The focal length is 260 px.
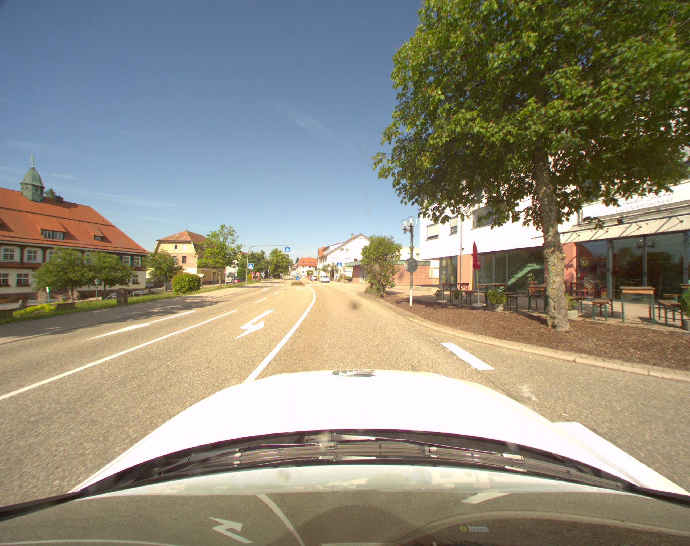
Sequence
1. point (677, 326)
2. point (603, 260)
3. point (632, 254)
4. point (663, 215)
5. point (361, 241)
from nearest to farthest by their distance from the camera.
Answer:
1. point (677, 326)
2. point (663, 215)
3. point (603, 260)
4. point (632, 254)
5. point (361, 241)

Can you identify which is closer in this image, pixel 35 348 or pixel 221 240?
pixel 35 348

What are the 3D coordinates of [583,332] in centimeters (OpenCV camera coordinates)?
(475, 121, 524)

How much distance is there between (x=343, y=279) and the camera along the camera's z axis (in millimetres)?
55995

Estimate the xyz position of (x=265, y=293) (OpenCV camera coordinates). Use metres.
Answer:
(-6.81, 1.74, 20.68)

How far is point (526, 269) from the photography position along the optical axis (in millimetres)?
19683

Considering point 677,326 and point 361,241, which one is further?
point 361,241

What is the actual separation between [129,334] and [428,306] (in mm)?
9382

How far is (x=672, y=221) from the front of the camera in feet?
27.7

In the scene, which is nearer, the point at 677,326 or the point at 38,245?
the point at 677,326

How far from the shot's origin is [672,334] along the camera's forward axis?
487 cm

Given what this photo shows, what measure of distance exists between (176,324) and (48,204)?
60.2 metres

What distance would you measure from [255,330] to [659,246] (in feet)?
60.7

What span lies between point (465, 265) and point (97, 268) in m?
50.8

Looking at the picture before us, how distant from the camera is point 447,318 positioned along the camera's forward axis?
7742 mm

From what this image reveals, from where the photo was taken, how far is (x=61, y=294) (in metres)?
40.7

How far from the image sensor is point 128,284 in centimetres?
5084

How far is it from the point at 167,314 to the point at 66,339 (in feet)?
12.6

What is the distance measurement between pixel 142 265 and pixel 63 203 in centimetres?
1637

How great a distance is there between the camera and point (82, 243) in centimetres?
4425

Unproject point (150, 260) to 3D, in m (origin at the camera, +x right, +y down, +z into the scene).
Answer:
(-39.54, -2.05, 51.09)

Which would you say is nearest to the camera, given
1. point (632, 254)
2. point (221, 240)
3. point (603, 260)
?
point (603, 260)

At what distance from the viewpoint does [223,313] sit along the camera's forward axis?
980cm
